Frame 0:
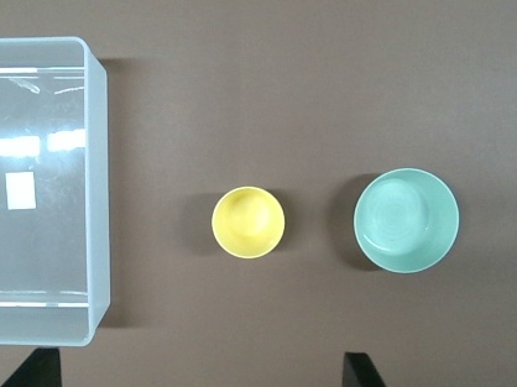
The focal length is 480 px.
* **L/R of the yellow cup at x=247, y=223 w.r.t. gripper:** Right
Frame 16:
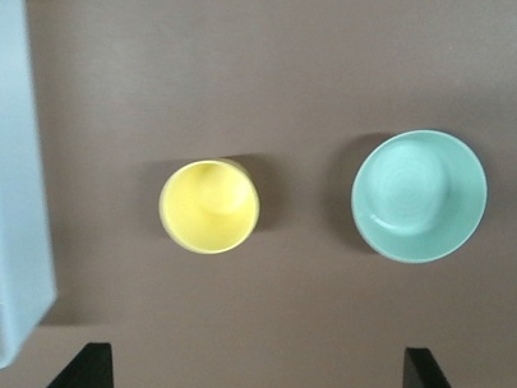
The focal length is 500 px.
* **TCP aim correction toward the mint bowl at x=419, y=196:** Right by 136 mm and up by 25 mm
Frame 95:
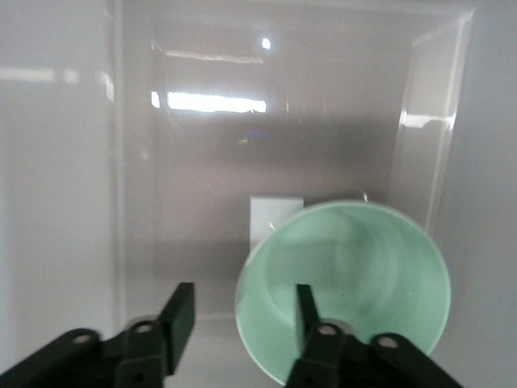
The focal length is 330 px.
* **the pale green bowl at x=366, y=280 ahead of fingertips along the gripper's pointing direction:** 70 mm
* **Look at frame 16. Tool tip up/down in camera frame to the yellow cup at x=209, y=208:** Up
